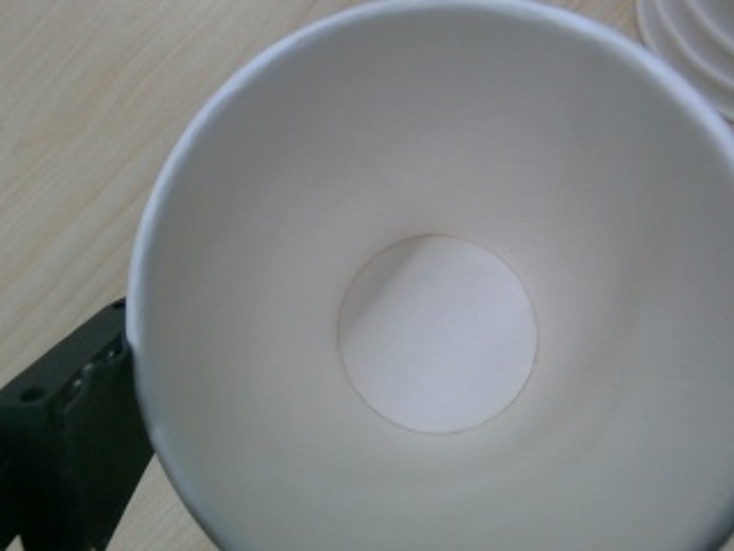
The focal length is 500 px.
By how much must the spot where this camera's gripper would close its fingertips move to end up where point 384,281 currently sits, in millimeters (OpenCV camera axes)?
(-2, -6, 21)

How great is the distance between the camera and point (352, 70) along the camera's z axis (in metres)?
0.071

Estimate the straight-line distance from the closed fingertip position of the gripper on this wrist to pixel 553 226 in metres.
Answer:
0.038

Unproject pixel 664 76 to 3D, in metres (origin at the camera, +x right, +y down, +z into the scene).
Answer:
(0.036, -0.024, 0.061)

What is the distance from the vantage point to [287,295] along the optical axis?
9.8 cm

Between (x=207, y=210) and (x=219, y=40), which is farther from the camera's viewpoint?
(x=219, y=40)

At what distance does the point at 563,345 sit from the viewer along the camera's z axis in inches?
3.89

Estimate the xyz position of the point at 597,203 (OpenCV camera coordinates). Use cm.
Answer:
(3.7, -1.2, 8.1)

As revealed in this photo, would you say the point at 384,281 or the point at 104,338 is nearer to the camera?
the point at 104,338

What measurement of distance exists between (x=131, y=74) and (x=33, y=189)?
2.29 inches

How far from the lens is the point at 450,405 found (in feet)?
0.407

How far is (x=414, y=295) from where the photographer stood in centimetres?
13.5

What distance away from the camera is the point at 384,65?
0.071 metres

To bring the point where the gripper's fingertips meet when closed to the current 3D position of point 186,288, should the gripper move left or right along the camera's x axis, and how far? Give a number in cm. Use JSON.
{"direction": "left", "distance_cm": 3.4}

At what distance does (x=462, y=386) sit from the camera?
126 millimetres

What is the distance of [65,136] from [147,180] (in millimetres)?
41

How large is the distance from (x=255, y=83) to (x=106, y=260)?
0.138 metres

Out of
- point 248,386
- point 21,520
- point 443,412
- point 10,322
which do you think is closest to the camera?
point 21,520

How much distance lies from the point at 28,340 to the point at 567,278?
181mm

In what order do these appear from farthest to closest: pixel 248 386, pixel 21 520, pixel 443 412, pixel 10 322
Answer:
1. pixel 10 322
2. pixel 443 412
3. pixel 248 386
4. pixel 21 520

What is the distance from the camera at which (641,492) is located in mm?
68

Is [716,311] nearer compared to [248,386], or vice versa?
[716,311]

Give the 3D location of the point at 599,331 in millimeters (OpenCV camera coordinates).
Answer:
(41, 10, 87)

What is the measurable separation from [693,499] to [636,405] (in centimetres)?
1.6

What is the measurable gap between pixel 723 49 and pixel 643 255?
0.345 ft

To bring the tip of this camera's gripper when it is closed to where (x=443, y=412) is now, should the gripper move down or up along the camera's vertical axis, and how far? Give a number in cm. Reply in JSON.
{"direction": "down", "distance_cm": 2.6}

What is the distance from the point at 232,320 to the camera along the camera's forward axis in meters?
0.085
